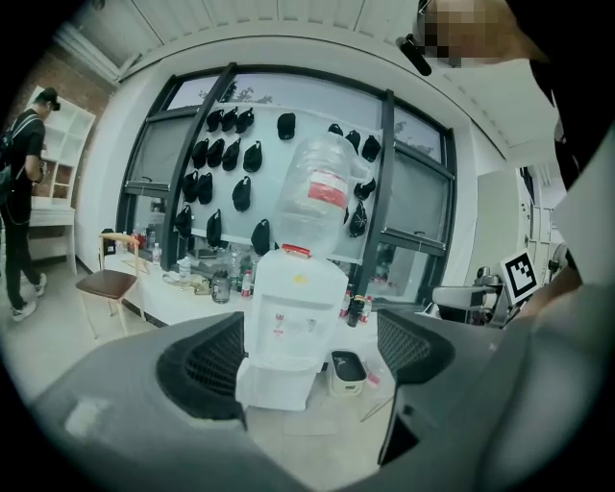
- the bottle near 322,197 depth from viewpoint: 45 cm
- the surface at 362,253 camera range: 111 cm
- closer to viewer the surface at 308,228 vs the surface at 262,177: The surface at 308,228
